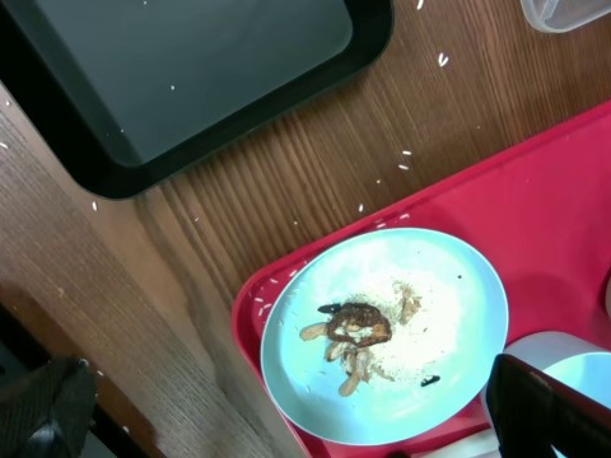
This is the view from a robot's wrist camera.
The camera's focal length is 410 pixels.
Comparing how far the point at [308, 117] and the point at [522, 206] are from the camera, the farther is the point at [522, 206].
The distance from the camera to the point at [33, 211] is 25.4 centimeters.
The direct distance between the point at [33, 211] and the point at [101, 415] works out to 14.9 centimeters.
